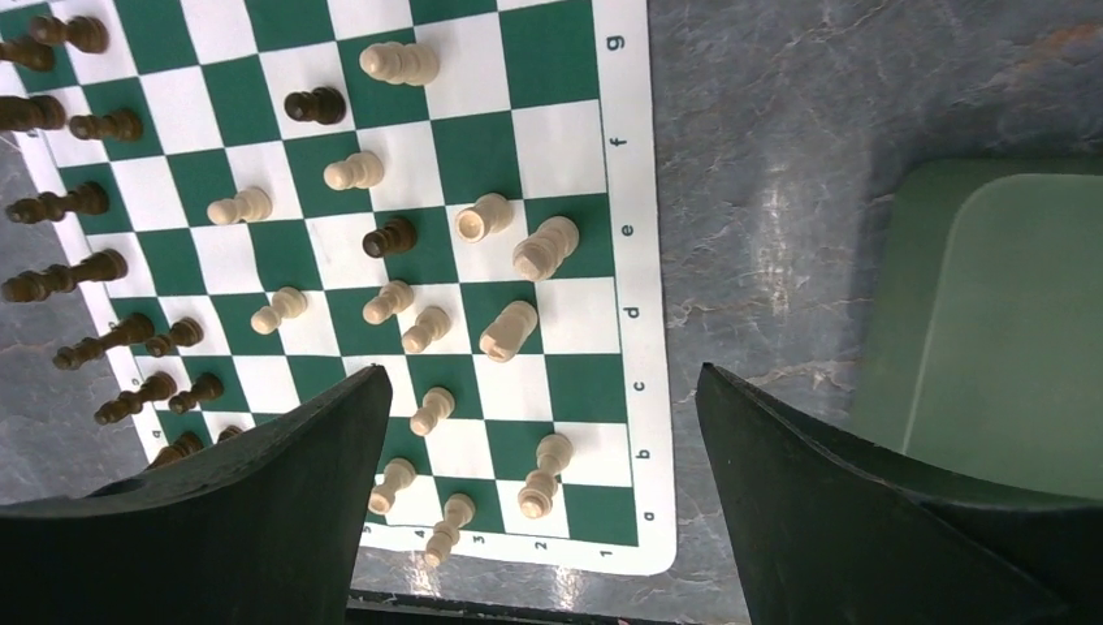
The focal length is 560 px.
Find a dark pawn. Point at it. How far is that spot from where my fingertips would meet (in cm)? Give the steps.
Where the fingertips would meet: at (541, 380), depth ≈ 14.9 cm
Dark pawn: at (315, 104), depth ≈ 23.3 cm
Ahead = object depth − fingertip depth = 23.3 − 14.9 = 8.4 cm
Right of the fingertips ≈ -9.5 cm
Down from the fingertips ≈ -10.5 cm
Total distance = √(ahead² + right² + down²) = √(8.4² + (-9.5)² + (-10.5)²) = 16.5 cm
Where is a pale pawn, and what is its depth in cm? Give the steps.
Position in the image: (289, 300)
Edge pixels: (259, 333), (299, 292)
Size in pixels = √((299 − 259)² + (333 − 292)²) = 57 px
Actual size ≈ 2.8 cm
Depth = focal length × actual size ÷ size in pixels = 560 × 2.8 ÷ 57 = 27.5 cm
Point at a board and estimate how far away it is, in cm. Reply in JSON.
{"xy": [526, 126], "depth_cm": 23.3}
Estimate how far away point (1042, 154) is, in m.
0.20
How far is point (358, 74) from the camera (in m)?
0.24
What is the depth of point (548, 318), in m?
0.26
